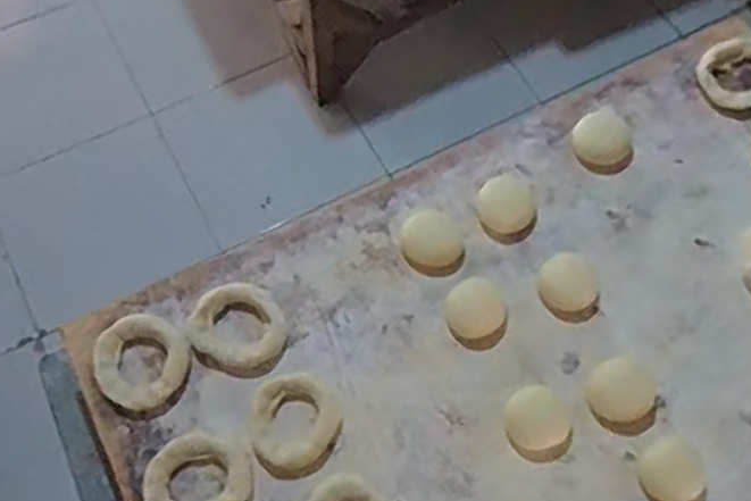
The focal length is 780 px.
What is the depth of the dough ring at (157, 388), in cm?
53.5
